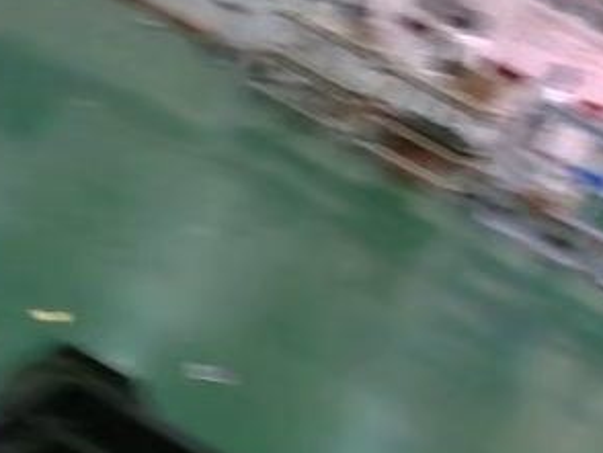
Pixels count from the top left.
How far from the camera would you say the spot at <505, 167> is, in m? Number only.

6.378

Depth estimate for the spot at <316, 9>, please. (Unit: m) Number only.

6.652

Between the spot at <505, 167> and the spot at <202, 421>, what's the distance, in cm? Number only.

471.1

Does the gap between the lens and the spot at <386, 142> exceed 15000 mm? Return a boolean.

False

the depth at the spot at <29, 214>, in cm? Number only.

295.1

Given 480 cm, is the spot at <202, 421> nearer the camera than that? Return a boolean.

True

